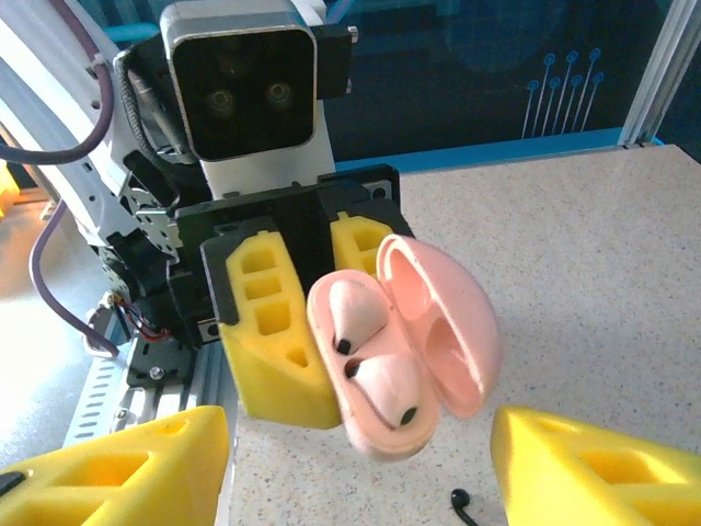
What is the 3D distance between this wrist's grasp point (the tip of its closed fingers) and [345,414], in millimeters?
8

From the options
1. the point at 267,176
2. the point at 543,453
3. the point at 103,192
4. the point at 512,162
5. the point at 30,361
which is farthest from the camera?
the point at 512,162

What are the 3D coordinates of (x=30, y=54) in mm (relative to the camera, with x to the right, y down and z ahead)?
(-191, -127, 253)

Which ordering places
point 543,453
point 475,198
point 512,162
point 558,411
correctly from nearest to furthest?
point 543,453, point 558,411, point 475,198, point 512,162

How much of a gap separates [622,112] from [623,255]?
14.63 inches

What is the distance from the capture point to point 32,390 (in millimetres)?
466

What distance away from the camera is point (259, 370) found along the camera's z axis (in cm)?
11.5

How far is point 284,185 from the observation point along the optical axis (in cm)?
17.9

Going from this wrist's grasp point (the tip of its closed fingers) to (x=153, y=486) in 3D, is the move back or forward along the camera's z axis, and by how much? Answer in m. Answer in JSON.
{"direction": "back", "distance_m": 0.031}

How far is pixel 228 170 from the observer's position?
16.8cm

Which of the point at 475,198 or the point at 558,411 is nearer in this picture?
the point at 558,411

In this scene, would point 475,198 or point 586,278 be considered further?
point 475,198

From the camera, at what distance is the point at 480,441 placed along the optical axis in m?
0.39

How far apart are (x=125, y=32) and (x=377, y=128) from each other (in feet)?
1.30

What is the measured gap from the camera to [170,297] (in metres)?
0.45

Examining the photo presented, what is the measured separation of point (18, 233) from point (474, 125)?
769 mm

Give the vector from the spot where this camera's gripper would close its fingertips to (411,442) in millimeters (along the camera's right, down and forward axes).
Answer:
(12, 5, 4)

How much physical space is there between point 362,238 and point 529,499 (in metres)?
0.09

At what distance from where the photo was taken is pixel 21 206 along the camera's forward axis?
2.357 feet

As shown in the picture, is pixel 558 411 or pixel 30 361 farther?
pixel 30 361

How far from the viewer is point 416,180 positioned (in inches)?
27.22

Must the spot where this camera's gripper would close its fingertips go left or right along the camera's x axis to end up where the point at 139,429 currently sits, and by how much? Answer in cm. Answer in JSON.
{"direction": "left", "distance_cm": 4.0}

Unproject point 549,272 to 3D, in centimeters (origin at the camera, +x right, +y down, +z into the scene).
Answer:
(24.6, 0.6, 53.3)

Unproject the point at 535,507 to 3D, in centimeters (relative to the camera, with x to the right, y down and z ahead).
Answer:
(3.1, 4.1, 7.2)

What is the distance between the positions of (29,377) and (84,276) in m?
0.16

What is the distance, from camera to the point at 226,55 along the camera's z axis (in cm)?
11.9

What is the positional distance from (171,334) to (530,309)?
0.41 metres
